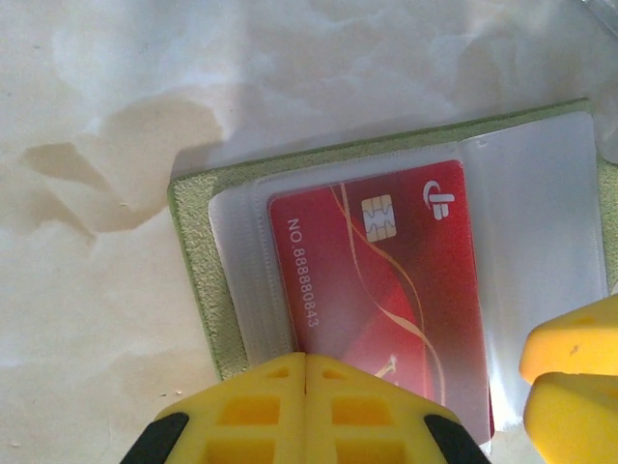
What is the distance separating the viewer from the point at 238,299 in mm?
92

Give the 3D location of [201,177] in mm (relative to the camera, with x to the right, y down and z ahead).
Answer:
(-24, -14, 89)

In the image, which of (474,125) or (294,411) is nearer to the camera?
(294,411)

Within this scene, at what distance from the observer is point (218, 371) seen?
94mm

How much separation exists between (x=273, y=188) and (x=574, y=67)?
0.132m

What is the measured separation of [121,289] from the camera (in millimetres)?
84

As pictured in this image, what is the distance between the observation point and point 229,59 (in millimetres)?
90

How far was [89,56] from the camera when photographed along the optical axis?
0.078 meters

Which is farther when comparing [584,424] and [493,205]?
[493,205]

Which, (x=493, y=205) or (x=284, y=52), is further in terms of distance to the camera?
(x=493, y=205)

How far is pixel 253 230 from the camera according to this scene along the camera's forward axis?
0.299 ft

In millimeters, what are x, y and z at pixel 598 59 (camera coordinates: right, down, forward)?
(116, -69, 148)

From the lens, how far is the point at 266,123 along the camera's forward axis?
0.310 ft

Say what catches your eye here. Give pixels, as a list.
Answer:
- clear pocket [242, 243]

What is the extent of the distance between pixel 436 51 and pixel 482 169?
0.128ft

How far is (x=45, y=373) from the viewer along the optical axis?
79mm

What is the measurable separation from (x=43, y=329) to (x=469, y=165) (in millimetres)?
121

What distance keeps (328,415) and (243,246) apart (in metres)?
0.043
